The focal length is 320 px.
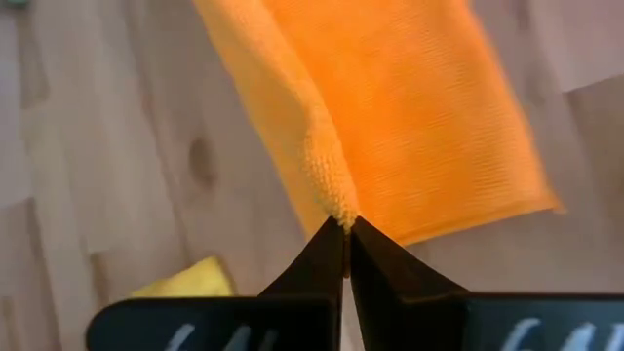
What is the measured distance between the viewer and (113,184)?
0.22m

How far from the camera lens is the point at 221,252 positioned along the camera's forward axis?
0.20 metres

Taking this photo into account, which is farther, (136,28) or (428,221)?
(136,28)

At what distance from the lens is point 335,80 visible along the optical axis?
0.550ft

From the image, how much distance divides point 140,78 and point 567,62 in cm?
24.8

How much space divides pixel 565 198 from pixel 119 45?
285 mm

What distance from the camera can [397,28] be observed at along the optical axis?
0.523 ft

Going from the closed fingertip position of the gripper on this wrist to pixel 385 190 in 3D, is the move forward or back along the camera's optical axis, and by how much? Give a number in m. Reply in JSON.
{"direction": "forward", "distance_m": 0.051}

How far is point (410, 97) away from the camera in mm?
158

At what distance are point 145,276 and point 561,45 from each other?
0.27 meters

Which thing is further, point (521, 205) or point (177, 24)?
point (177, 24)

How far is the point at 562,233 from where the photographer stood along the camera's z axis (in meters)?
0.14

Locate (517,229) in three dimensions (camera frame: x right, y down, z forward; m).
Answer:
(0.094, 0.025, 0.150)

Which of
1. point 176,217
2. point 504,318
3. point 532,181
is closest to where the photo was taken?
point 504,318

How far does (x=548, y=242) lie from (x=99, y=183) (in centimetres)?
27.6

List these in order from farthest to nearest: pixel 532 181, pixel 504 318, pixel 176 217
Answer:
1. pixel 176 217
2. pixel 532 181
3. pixel 504 318

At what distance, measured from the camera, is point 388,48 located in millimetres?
161

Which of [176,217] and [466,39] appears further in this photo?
[176,217]

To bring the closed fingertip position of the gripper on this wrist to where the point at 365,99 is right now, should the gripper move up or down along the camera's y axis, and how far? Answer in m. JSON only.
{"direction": "up", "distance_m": 0.058}

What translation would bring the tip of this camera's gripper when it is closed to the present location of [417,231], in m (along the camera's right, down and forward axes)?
(0.038, 0.009, 0.047)

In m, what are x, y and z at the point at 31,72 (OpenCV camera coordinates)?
(-0.225, -0.081, 0.244)

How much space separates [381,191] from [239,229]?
0.294 ft

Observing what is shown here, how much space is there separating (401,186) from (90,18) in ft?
0.82

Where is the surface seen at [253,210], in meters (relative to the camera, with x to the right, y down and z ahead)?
(-0.040, 0.020, 0.190)

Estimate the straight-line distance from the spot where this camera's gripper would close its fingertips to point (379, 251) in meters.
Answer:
0.03

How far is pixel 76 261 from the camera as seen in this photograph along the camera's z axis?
23.0 cm

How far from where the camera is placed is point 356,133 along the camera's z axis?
0.16 meters
